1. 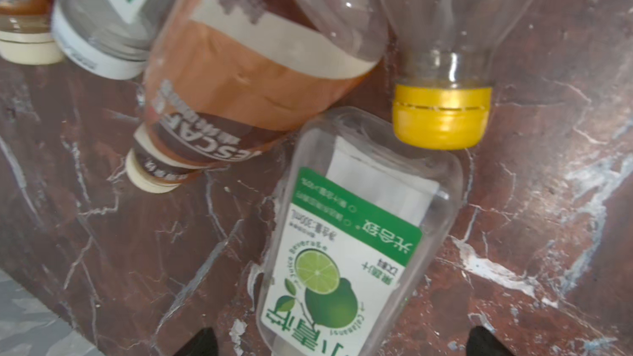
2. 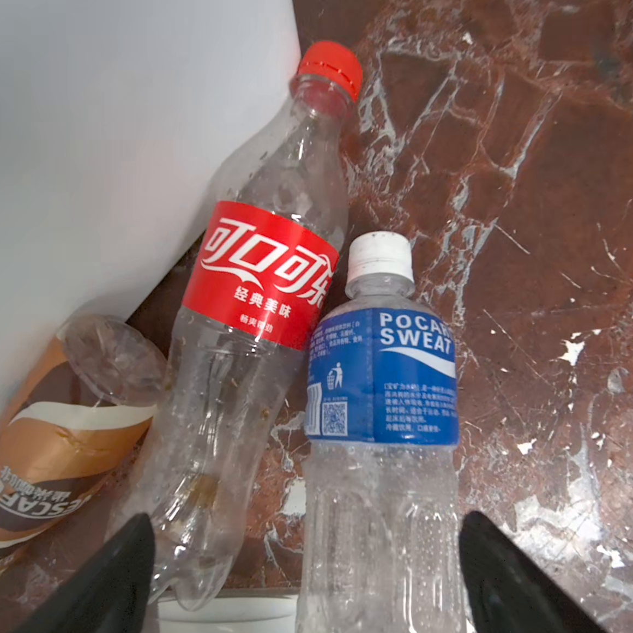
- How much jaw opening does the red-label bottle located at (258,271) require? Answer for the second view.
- Side to side, the width of the red-label bottle located at (258,271) is about 57 mm.
